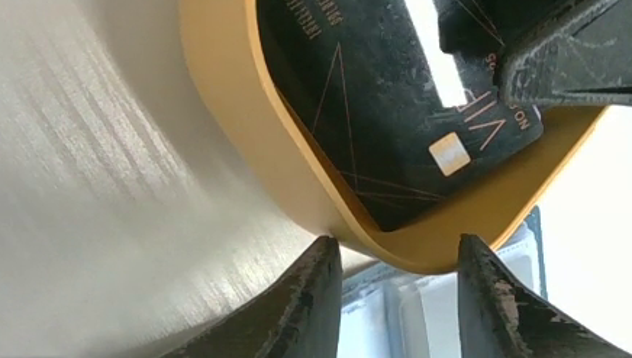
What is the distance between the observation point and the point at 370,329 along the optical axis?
189 millimetres

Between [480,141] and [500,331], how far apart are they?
0.285 ft

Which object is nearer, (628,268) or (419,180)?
(419,180)

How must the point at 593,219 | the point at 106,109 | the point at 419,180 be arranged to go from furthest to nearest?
the point at 593,219 > the point at 419,180 > the point at 106,109

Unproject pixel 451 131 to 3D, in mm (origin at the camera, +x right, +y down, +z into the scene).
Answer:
(36, -13, 161)

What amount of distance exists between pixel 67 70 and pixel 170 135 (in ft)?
0.08

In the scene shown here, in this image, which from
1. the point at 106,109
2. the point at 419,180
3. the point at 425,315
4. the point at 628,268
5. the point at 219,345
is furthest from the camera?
the point at 628,268

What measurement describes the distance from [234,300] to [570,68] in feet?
0.33

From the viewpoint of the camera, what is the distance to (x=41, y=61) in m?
0.14

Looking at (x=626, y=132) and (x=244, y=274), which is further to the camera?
(x=626, y=132)

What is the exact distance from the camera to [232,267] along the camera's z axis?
0.17m

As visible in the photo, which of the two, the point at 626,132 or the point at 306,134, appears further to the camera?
the point at 626,132

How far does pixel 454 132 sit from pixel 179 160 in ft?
0.23

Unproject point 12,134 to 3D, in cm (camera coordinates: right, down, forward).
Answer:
(-6.0, -0.9, 13.5)

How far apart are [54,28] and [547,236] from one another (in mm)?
182

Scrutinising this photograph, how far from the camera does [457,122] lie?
16.1cm

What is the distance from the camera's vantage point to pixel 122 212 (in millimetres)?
149

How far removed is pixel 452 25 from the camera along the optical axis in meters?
0.15

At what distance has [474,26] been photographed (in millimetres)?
156

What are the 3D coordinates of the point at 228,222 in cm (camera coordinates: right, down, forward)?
(-2.1, 1.1, 16.3)

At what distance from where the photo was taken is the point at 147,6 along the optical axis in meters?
0.15

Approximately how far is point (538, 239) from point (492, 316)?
0.480ft

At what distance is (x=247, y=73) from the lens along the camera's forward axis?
11.8 cm
